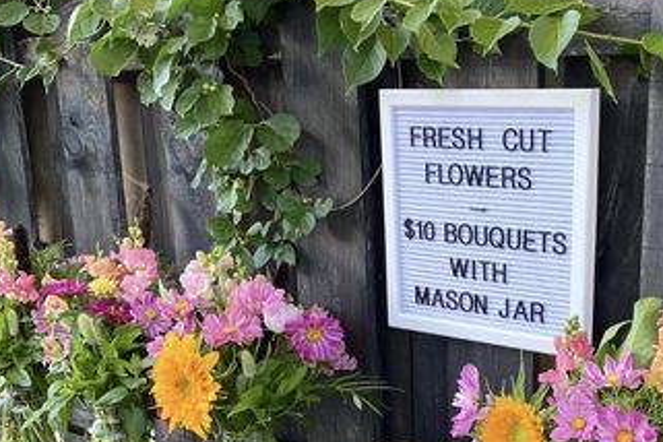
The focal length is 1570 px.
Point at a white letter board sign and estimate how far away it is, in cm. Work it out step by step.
Location: (490, 211)
Edges: (488, 91), (494, 343)
Size in the image = sqrt((494 - 488)^2 + (343 - 91)^2) = 252 px
Actual size: about 23.1 cm
Distance = focal length * actual size / size in the image = 1570 * 23.1 / 252 = 143.9 cm
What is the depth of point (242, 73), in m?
1.596
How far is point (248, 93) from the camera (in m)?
1.590
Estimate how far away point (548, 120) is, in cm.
137.1
